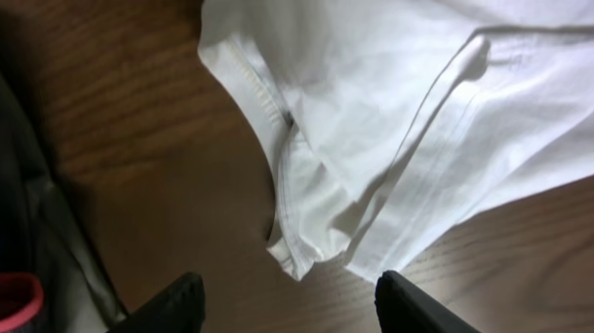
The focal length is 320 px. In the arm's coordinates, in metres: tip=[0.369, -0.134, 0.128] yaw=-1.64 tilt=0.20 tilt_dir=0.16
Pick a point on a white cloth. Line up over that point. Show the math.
White cloth: at (419, 102)
Spot straight below the gripper: (298, 176)
Offset right in the image ≈ 0.078 m
Offset up in the image ≈ 0.051 m
Image right, in the arm's axes = (cos(yaw), sin(yaw)) = (cos(-1.64), sin(-1.64)) = (-0.069, -0.998)
Image up, in the arm's axes = (-sin(yaw), cos(yaw)) = (0.998, -0.069)
Move = offset right × image right + offset up × image up = 0.078 × (-0.069, -0.998) + 0.051 × (0.998, -0.069) = (0.046, -0.081) m
New position = tip + move = (0.369, -0.134) + (0.046, -0.081) = (0.415, -0.215) m
Length of the move = √(0.046² + (-0.081)²) = 0.093 m
Lined up to begin with (within 0.02 m)? 0.093 ≥ 0.02, so no
